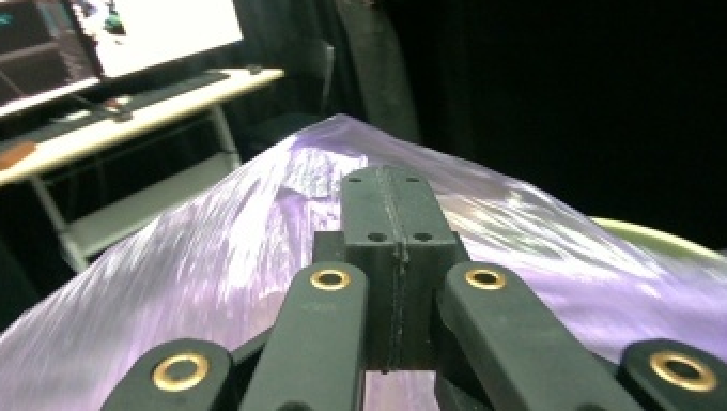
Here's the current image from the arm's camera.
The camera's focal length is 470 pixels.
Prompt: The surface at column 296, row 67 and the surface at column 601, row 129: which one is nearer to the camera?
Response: The surface at column 601, row 129.

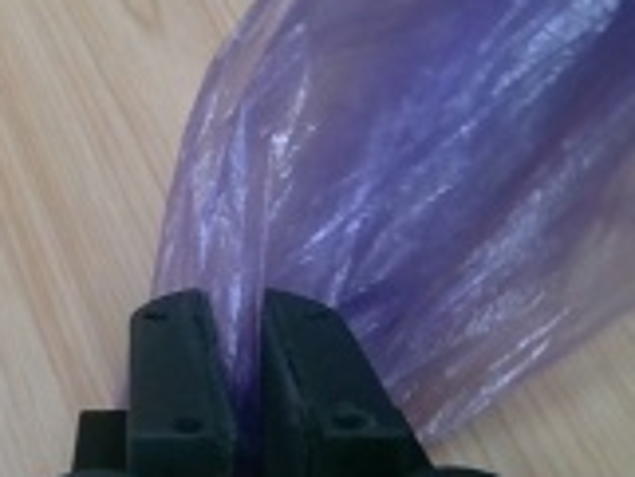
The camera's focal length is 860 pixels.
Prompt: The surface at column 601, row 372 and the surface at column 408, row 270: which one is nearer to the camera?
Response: The surface at column 408, row 270.

